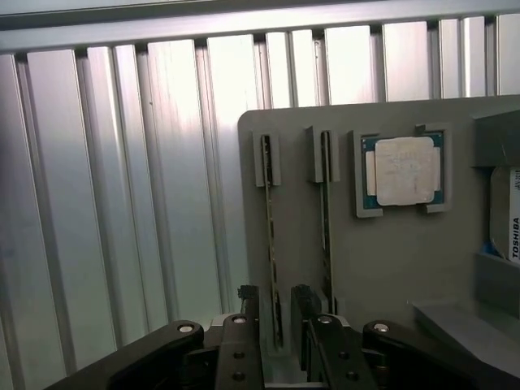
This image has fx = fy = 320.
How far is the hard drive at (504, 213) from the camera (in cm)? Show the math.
Real size ~ 5.8 cm
Endpoints: (504, 167), (504, 257)
Size in pixels = 257 - 167 = 90 px
Distance = focal length * real size / size in pixels = 320 * 5.8 / 90 = 20.6 cm
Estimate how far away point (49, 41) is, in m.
0.21
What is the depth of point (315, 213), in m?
0.22
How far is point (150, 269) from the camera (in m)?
0.23
